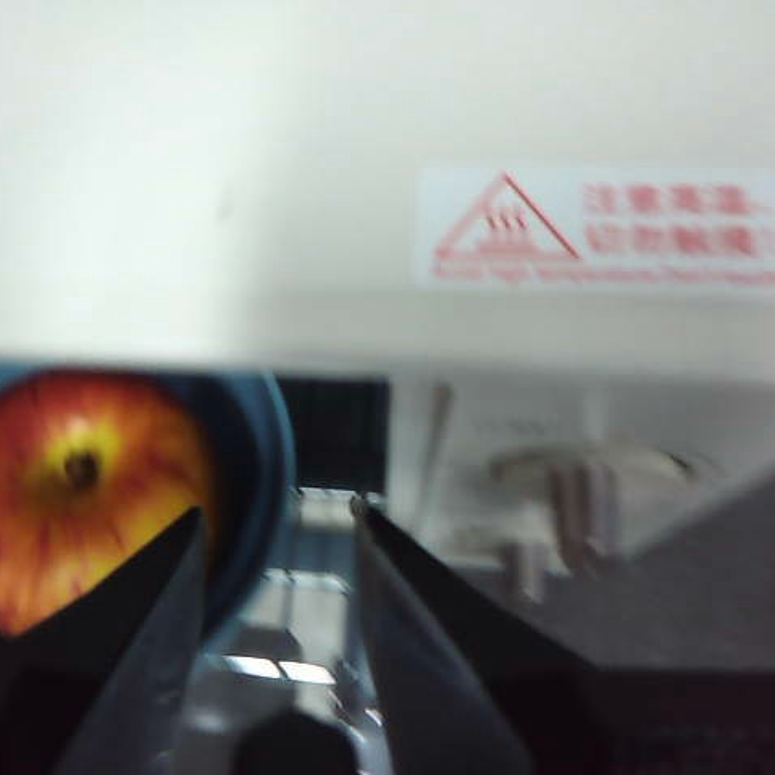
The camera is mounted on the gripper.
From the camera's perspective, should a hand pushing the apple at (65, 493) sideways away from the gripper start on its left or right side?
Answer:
right
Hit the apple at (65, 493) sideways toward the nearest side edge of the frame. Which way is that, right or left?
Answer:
left
